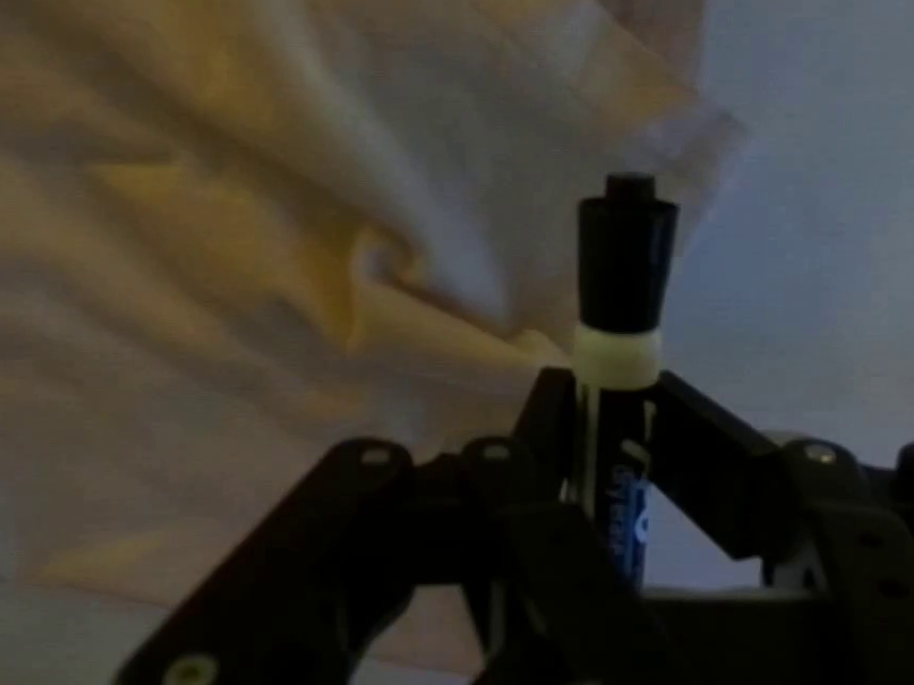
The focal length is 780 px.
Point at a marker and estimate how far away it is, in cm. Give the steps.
Pixel: (627, 267)
Edge pixels: (574, 374), (656, 381)
Span in pixels = √((656 - 574)² + (381 - 374)²) = 82 px
Real span ≈ 1.6 cm
Distance from the camera = focal length × real span / span in pixels = 780 × 1.6 / 82 = 15.2 cm
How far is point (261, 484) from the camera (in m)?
0.26
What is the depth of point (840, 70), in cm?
20.8
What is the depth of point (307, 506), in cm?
11.0
